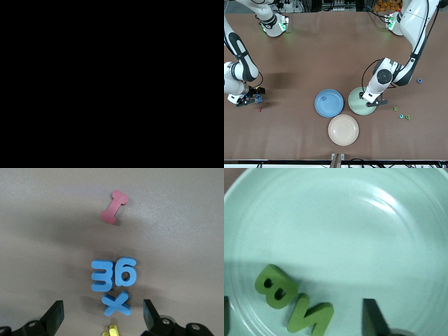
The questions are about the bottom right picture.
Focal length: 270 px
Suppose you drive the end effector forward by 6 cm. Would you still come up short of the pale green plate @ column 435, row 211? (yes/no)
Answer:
No
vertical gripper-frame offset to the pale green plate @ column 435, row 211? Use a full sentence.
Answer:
In the gripper frame, the vertical correction needed to align with the pale green plate @ column 435, row 211 is 6.1 cm up.
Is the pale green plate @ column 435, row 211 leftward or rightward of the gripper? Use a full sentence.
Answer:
In the photo, the pale green plate @ column 435, row 211 is found to the right of the gripper.
